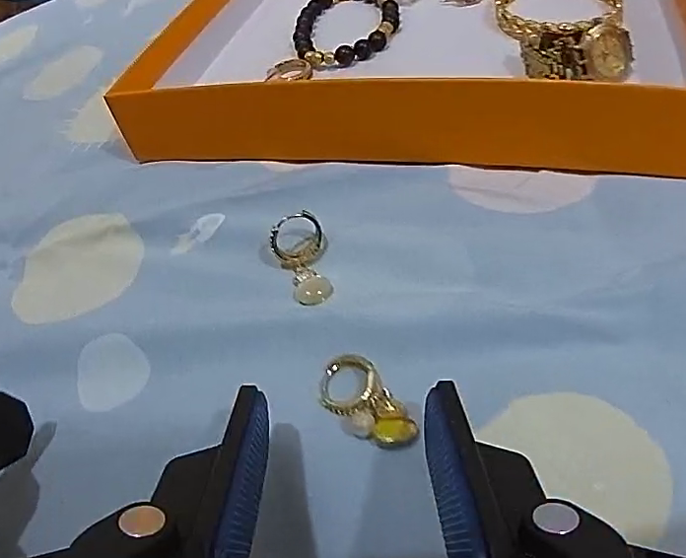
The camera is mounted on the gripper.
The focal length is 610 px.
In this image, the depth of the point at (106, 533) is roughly 75 mm.
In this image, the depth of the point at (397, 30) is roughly 249 mm.
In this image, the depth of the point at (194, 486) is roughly 90 mm.
